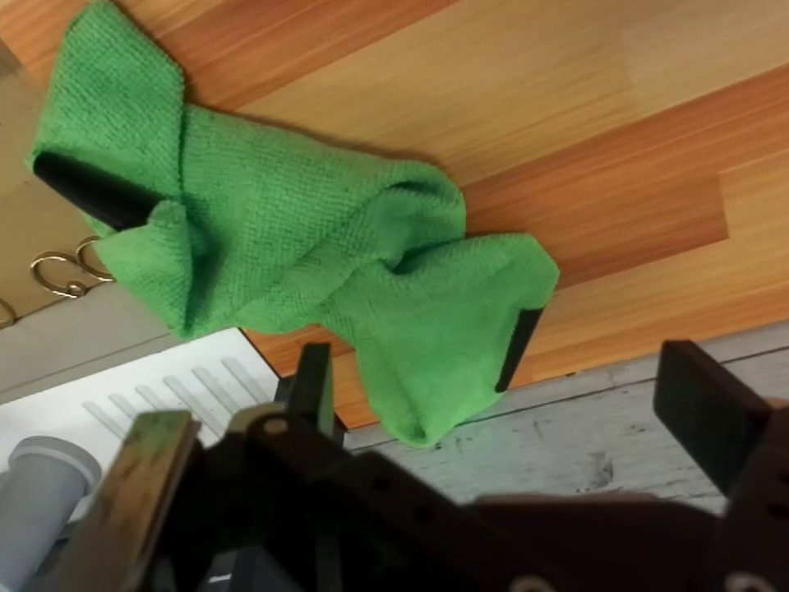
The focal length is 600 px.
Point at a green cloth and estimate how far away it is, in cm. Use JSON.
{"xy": [269, 189], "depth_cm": 20.2}
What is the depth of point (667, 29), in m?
0.18
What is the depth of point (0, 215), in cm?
36.4
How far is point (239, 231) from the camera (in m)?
0.21
